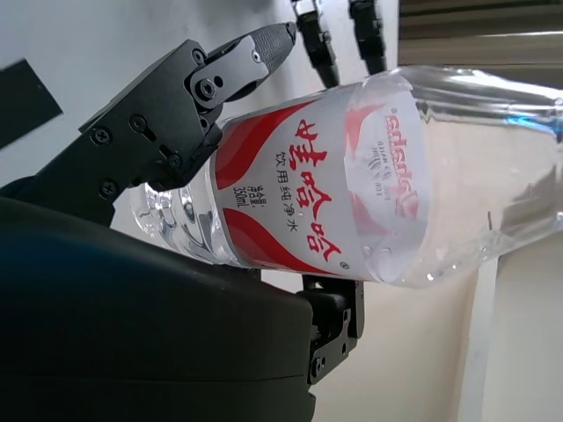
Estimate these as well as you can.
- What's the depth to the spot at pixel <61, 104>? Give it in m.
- 0.197 metres.
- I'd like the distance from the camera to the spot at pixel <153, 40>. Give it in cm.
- 24.0 centimetres.
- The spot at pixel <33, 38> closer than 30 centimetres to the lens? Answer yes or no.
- Yes.
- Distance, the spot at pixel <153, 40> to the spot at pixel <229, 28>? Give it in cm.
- 8.5 centimetres.
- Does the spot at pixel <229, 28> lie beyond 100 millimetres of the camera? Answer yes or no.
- Yes.
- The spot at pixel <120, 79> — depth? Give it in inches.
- 8.9 inches.
